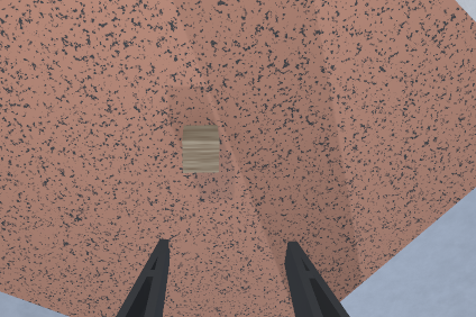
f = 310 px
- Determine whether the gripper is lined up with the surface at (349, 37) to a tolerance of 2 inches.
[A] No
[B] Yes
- A
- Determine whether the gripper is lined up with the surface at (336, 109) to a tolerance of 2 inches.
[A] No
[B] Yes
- A
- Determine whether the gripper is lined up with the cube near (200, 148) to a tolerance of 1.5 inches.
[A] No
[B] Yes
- B
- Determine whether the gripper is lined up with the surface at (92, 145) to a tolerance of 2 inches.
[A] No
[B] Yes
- A
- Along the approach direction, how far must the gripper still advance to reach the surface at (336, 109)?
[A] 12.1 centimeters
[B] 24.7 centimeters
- A
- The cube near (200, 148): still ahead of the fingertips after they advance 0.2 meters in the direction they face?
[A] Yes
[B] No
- B
